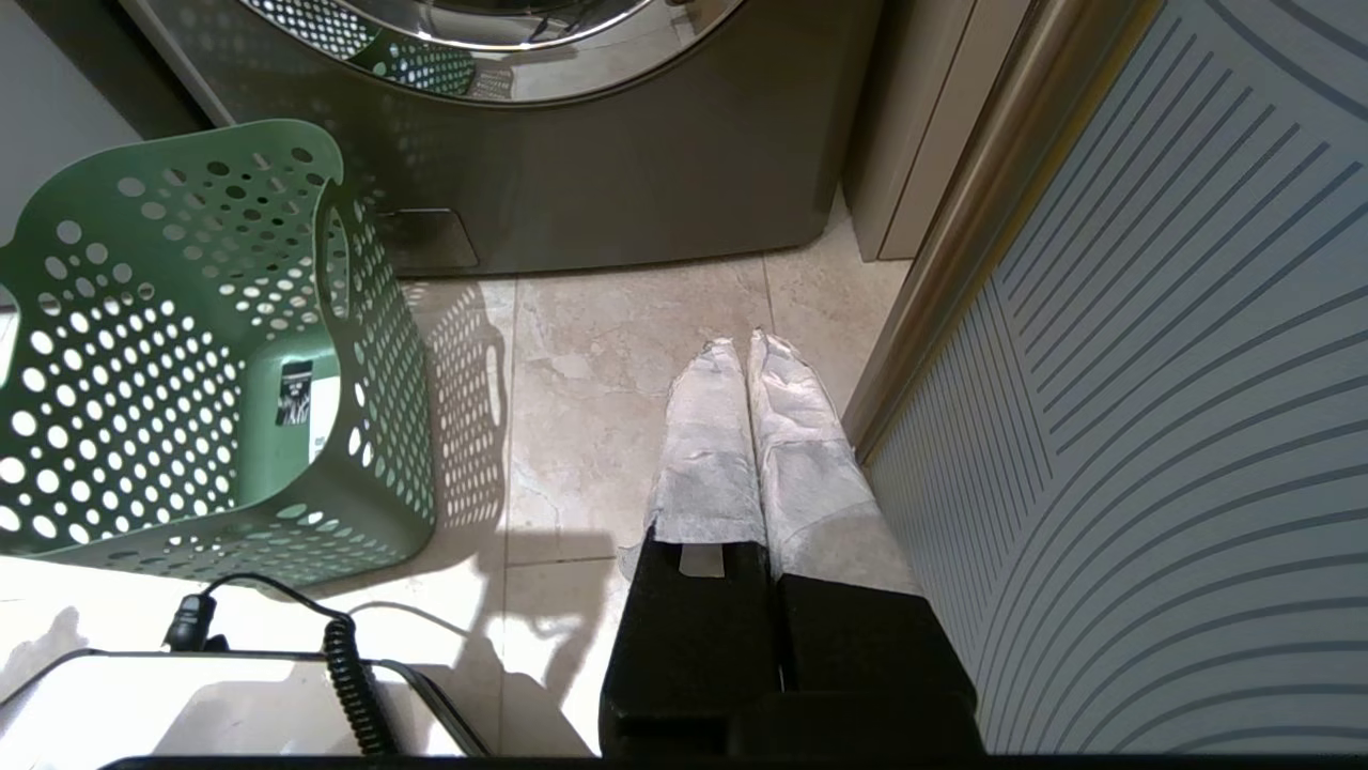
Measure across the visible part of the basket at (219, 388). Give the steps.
True span ≈ 40.6 cm
Endpoints: (219, 129), (219, 575)
Apparent span = 575 - 129 = 446 px
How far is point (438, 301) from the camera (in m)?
0.912
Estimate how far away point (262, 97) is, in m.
0.662
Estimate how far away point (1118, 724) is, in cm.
29.9
